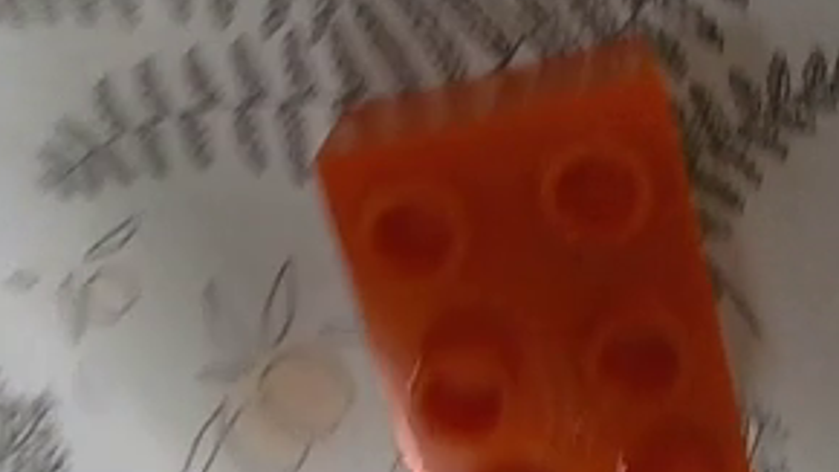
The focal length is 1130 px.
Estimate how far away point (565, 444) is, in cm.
10.4
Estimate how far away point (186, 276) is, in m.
0.125
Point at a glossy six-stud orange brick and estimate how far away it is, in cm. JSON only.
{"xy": [536, 319], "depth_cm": 10.1}
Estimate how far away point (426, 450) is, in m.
0.105
